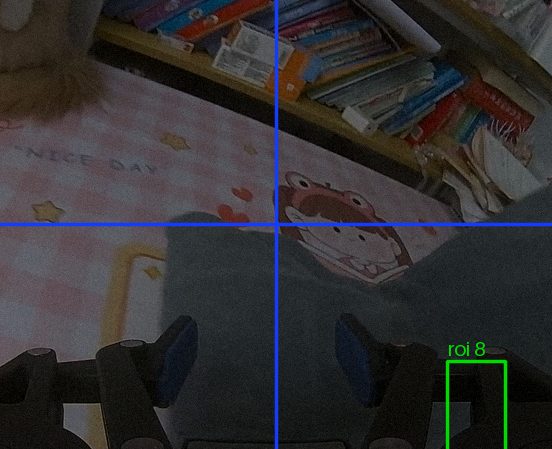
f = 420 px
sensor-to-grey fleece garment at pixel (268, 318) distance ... 9.1 inches
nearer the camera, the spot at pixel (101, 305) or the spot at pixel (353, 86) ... the spot at pixel (101, 305)
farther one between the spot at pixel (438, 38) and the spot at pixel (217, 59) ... the spot at pixel (438, 38)
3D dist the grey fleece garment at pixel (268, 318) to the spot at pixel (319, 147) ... 18.8 inches
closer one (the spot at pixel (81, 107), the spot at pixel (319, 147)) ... the spot at pixel (81, 107)
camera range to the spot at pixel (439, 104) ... 29.9 inches
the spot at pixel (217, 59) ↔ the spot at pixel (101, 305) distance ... 17.8 inches
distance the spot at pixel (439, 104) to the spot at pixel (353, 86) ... 7.4 inches
